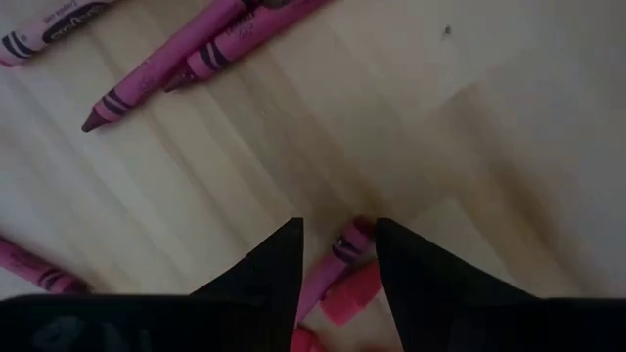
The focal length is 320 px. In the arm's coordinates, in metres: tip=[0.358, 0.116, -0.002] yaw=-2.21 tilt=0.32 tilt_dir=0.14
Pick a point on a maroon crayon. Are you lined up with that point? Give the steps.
Maroon crayon: pixel (344, 249)
Going straight down, the gripper lands at: (344, 234)
Offset right in the image ≈ 0.001 m
Offset up in the image ≈ -0.003 m
Image right, in the arm's axes = (cos(yaw), sin(yaw)) = (cos(-2.21), sin(-2.21)) = (-0.597, -0.803)
Image up, in the arm's axes = (-sin(yaw), cos(yaw)) = (0.803, -0.597)
Move = offset right × image right + offset up × image up = 0.001 × (-0.597, -0.803) + (-0.003) × (0.803, -0.597) = (-0.003, 0.001) m
New position = tip + move = (0.358, 0.116) + (-0.003, 0.001) = (0.355, 0.117) m
Distance to move = √((-0.003)² + 0.001²) = 0.003 m
Lined up (within 0.02 m)? 0.003 < 0.02, so yes
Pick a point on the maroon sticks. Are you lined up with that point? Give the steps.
Maroon sticks: pixel (161, 76)
Going straight down, the gripper lands at: (344, 234)
Offset right in the image ≈ -0.061 m
Offset up in the image ≈ 0.054 m
Image right, in the arm's axes = (cos(yaw), sin(yaw)) = (cos(-2.21), sin(-2.21)) = (-0.597, -0.803)
Image up, in the arm's axes = (-sin(yaw), cos(yaw)) = (0.803, -0.597)
Move = offset right × image right + offset up × image up = -0.061 × (-0.597, -0.803) + 0.054 × (0.803, -0.597) = (0.080, 0.017) m
New position = tip + move = (0.358, 0.116) + (0.080, 0.017) = (0.438, 0.133) m
Distance to move = √(0.080² + 0.017²) = 0.082 m
Lined up (within 0.02 m)? 0.082 ≥ 0.02, so no
